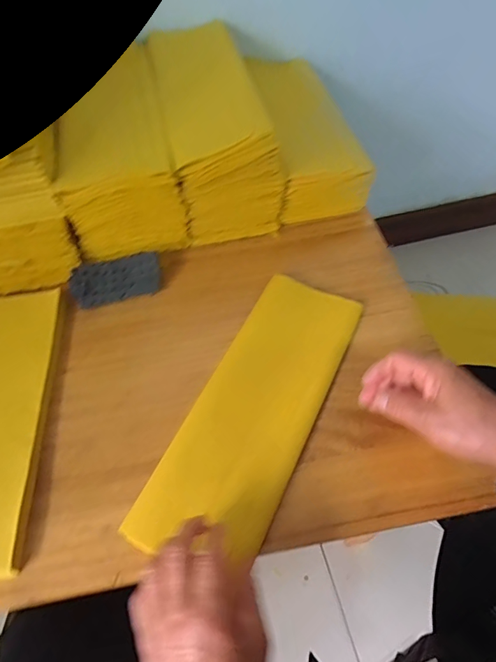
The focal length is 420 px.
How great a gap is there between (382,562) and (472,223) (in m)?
0.918

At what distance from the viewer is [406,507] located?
36.9cm

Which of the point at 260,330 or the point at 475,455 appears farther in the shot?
the point at 260,330

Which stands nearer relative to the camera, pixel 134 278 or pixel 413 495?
pixel 413 495

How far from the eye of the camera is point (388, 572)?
74.1cm

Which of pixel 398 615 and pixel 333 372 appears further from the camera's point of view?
pixel 398 615

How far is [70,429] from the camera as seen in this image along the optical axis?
1.395 ft

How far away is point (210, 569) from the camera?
0.284 meters

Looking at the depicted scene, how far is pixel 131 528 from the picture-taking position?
0.357 meters

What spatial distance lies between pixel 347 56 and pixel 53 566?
1497mm

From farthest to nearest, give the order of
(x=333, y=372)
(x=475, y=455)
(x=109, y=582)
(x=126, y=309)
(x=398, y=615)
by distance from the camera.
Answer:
(x=398, y=615) → (x=126, y=309) → (x=333, y=372) → (x=109, y=582) → (x=475, y=455)

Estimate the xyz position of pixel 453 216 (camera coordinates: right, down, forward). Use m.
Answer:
(0.571, -0.318, 1.162)

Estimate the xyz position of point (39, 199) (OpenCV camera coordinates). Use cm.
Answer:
(-22.9, -14.4, 45.9)

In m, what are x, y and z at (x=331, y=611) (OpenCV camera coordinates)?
(0.142, 0.474, 0.707)

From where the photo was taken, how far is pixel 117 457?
1.337ft

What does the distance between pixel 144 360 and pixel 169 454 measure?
0.122 meters

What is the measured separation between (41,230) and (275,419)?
1.108 ft

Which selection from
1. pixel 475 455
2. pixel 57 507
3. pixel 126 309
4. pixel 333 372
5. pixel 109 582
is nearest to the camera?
pixel 475 455

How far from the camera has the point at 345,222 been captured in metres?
0.557

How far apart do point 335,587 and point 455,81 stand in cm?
122.4

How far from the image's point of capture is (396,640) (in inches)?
26.76

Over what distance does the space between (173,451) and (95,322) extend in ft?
0.652

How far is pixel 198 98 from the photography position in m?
0.574
